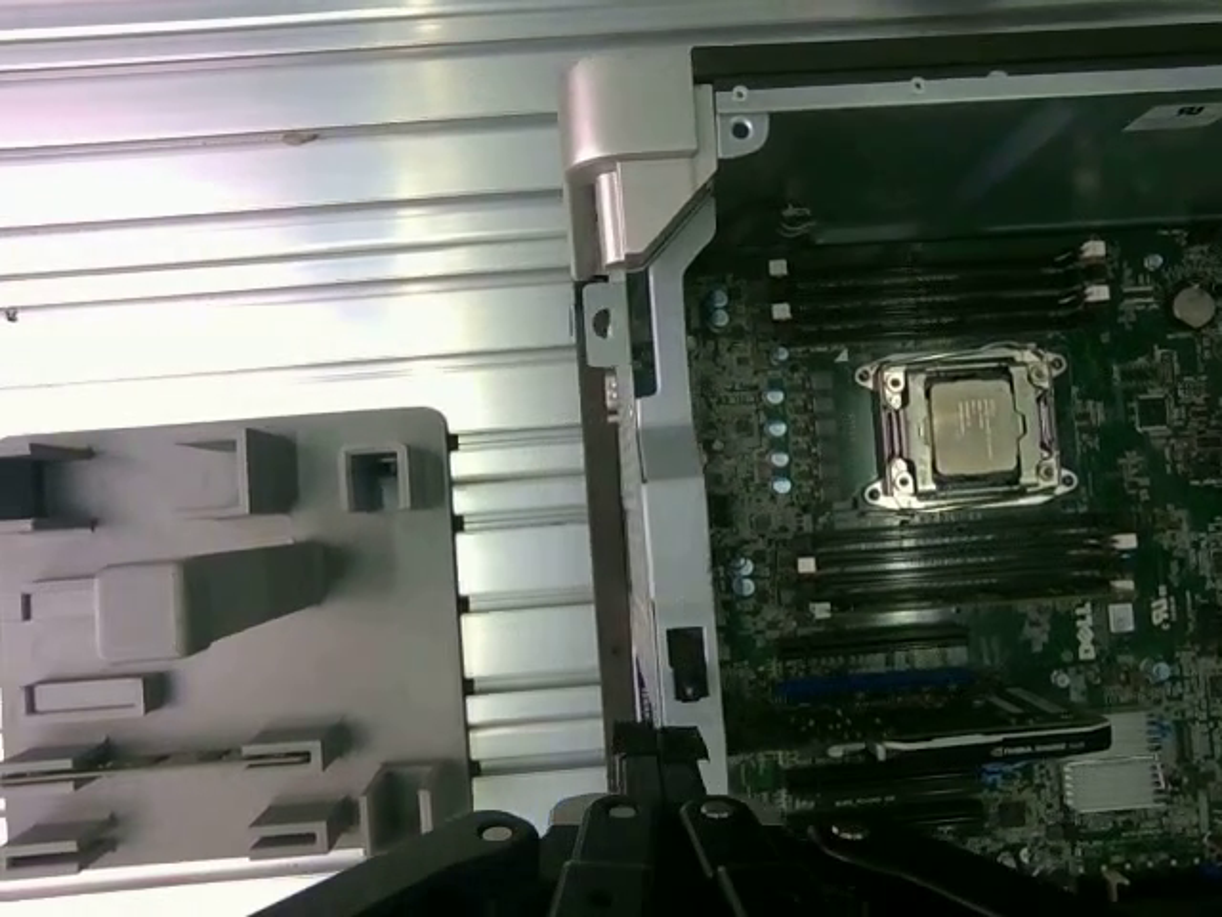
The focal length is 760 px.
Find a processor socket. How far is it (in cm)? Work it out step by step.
Pixel: (965, 415)
Endpoints: (878, 435), (1055, 422)
Span in the image = sqrt((1055 - 878)**2 + (435 - 422)**2) = 177 px
True span ~ 8.5 cm
Depth = focal length * true span / span in the image = 760 * 8.5 / 177 = 36.5 cm
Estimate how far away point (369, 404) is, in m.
0.370
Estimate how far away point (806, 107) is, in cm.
20.9
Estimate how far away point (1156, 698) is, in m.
0.355
